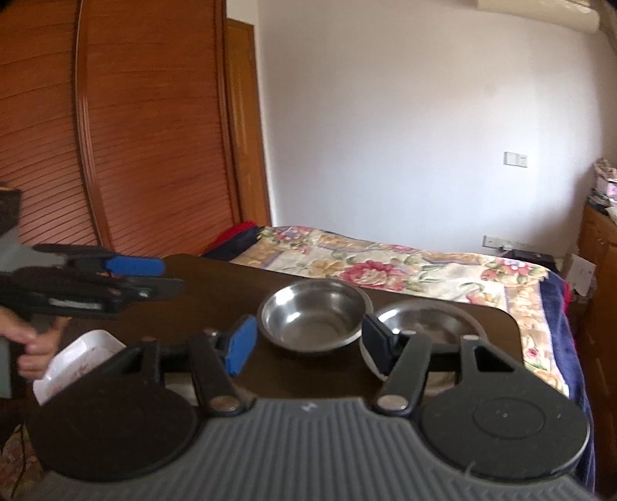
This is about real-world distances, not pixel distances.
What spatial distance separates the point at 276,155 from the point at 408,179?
111.0 cm

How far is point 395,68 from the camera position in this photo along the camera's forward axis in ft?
5.009

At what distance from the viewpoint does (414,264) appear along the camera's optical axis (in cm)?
113.2

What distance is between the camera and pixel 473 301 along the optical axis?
0.837m

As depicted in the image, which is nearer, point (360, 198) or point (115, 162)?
point (115, 162)

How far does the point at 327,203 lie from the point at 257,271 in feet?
5.998

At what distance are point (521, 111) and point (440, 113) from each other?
0.569 meters

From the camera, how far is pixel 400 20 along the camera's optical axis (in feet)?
4.396

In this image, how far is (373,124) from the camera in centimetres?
178.5

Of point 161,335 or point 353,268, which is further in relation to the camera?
point 353,268

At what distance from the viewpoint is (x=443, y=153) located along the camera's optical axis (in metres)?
1.631

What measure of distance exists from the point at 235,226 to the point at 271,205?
1.140 meters

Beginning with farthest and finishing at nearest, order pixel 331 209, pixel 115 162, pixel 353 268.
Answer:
1. pixel 331 209
2. pixel 353 268
3. pixel 115 162

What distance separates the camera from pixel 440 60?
1.358 metres

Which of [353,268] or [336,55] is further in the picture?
[336,55]

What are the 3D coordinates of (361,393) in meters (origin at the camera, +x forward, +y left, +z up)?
(0.243, -0.046, -0.134)

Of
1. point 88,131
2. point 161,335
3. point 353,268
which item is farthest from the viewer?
point 353,268

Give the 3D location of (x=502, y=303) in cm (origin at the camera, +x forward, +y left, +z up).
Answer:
(81.1, -65.9, -17.3)

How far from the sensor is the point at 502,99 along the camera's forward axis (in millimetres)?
1265

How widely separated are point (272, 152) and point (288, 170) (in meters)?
0.215

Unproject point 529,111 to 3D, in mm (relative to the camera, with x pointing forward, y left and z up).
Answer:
(1195, -1351, 881)

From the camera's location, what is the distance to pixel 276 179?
2377 mm

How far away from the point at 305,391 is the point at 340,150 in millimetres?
1962
